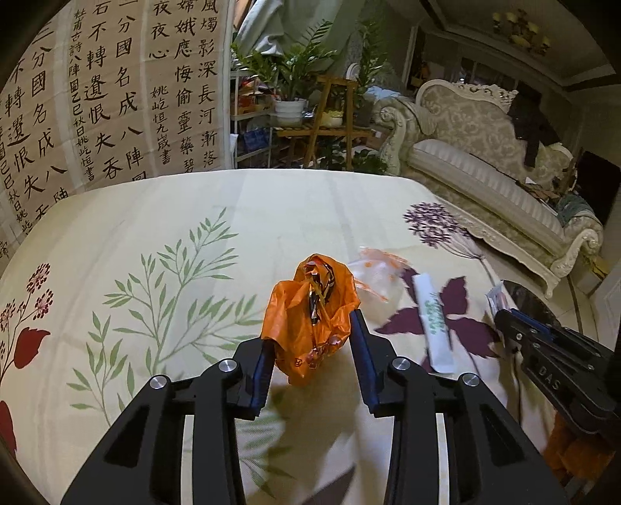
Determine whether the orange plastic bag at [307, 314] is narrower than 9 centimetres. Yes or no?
yes

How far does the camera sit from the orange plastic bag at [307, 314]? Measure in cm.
10.5 centimetres

